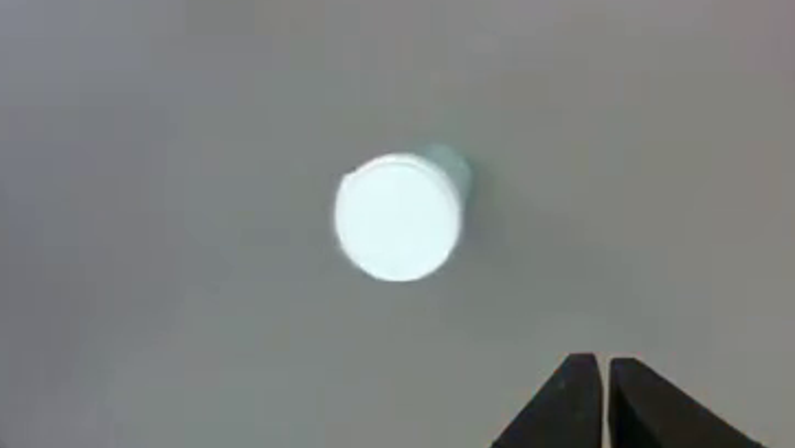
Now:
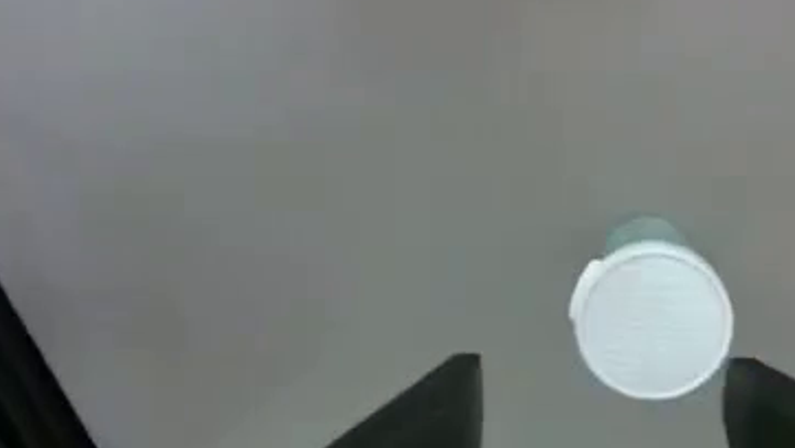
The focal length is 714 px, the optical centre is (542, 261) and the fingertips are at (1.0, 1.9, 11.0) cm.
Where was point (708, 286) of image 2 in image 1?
[439, 188]
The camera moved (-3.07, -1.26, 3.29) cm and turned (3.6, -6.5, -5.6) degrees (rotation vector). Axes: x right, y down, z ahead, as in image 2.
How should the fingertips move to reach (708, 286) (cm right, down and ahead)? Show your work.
In image 1: (439, 188)
Lens distortion: small
Without the rotation = (439, 188) rotated by (-3.6, 6.5, 5.6) degrees = (526, 228)
Shift in x = 526 − 708 = -182 px
Pixels from centre = 526 − 542 = -16 px
Depth = (focal length × move right − pixels from centre × move ahead) ÷ shift = (714 × (-3.07) − (-16) × 3.29) ÷ (-182) = (-2191.98 − (-52.64)) ÷ (-182) = -2139.34 ÷ (-182) = 11.8 cm
Right of the camera = (x − centre x) × depth ÷ focal length = (708 − 542) × 11.8 ÷ 714 = 2.7 cm
Down from the camera = (y − centre y) × depth ÷ focal length = (286 − 261) × 11.8 ÷ 714 = 0.4 cm
From the fingertips = (right, down, depth) − fingertips = (2.7, 0.4, 11.8) − (1.0, 1.9, 11.0) = (1.7, -1.5, 0.8) cm
If I closed now, would that point be between the fingertips? maybe
